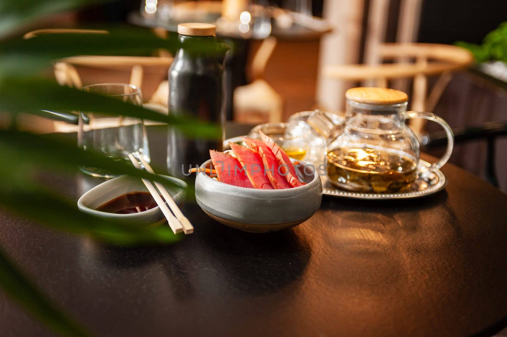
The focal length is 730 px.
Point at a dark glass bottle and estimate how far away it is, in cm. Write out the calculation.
Location: (195, 94)
Opposite edges: (184, 176), (202, 25)
Span in pixels = sqrt((202 - 184)^2 + (176 - 25)^2) = 152 px
Physical span: about 18.4 cm
Depth = focal length * physical span / span in pixels = 730 * 18.4 / 152 = 88.4 cm
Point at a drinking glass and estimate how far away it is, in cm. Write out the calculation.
Location: (113, 128)
Opposite edges: (107, 177), (118, 83)
Span in pixels = sqrt((118 - 107)^2 + (177 - 83)^2) = 95 px
Physical span: about 12.0 cm
Depth = focal length * physical span / span in pixels = 730 * 12.0 / 95 = 92.2 cm
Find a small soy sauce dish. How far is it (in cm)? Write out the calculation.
Location: (128, 201)
Opposite edges: (77, 204), (185, 196)
Span in pixels = sqrt((185 - 77)^2 + (204 - 196)^2) = 108 px
Physical span: about 11.7 cm
Depth = focal length * physical span / span in pixels = 730 * 11.7 / 108 = 79.1 cm
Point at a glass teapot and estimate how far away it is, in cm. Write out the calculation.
Location: (375, 142)
Opposite edges: (308, 122), (450, 155)
Span in pixels = sqrt((450 - 308)^2 + (155 - 122)^2) = 146 px
Physical span: about 18.0 cm
Depth = focal length * physical span / span in pixels = 730 * 18.0 / 146 = 90.0 cm
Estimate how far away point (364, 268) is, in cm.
73.3
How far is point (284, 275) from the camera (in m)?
0.718
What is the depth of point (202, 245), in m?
0.763
